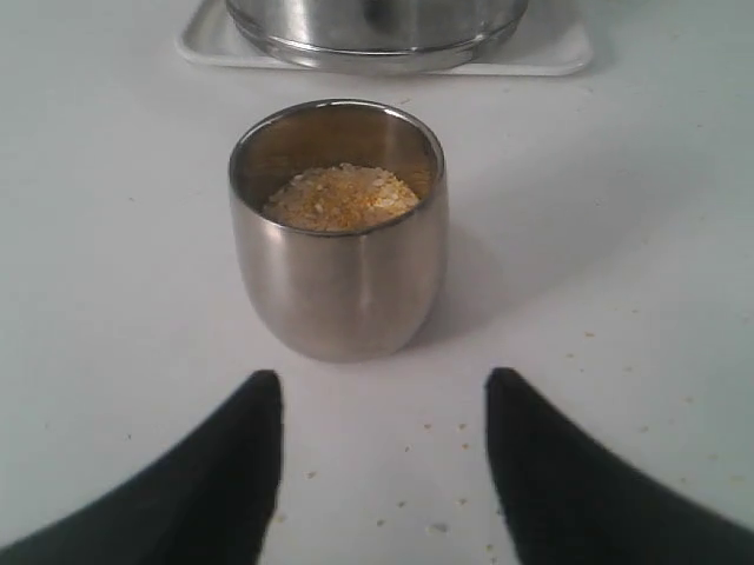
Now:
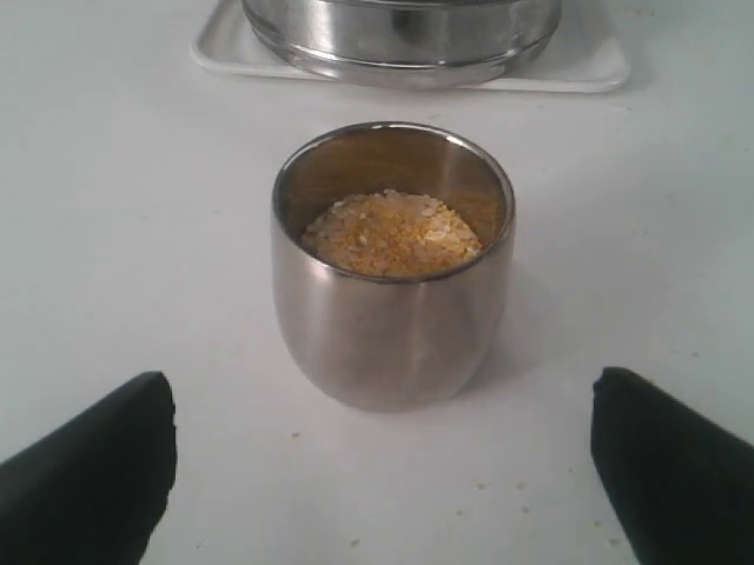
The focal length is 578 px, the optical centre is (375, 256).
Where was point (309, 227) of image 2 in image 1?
[270, 198]
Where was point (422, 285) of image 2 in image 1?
[361, 238]
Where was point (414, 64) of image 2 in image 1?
[383, 51]
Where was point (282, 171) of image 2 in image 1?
[238, 146]
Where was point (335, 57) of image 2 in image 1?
[310, 46]
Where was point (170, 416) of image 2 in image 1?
on the gripper
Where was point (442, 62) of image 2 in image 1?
[411, 49]
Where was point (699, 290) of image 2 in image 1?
[640, 254]
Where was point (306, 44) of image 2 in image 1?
[283, 35]
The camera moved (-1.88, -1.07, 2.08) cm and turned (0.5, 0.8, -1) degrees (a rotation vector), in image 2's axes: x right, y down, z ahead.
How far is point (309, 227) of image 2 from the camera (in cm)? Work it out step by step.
In image 1: (270, 198)
Lens distortion: small
Corrected for the turn = (270, 198) rotated by (-0.5, -0.8, 1) degrees = (263, 201)
Parallax in x = 263 - 309 = -46 px
Pixels from centre = 263 - 375 = -112 px
Depth = (focal length * move right - pixels from centre * move ahead) / parallax = (578 * (-1.88) - (-112) * 2.08) / (-46) = (-1086.64 - (-232.96)) / (-46) = -853.68 / (-46) = 18.6 cm
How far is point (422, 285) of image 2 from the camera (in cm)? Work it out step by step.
In image 1: (361, 238)
Lens distortion: small
Corrected for the turn = (361, 238) rotated by (-0.5, -0.8, 1) degrees = (353, 243)
Parallax in x = 353 - 422 = -69 px
Pixels from centre = 353 - 375 = -22 px
Depth = (focal length * move right - pixels from centre * move ahead) / parallax = (578 * (-1.88) - (-22) * 2.08) / (-69) = (-1086.64 - (-45.76)) / (-69) = -1040.88 / (-69) = 15.1 cm
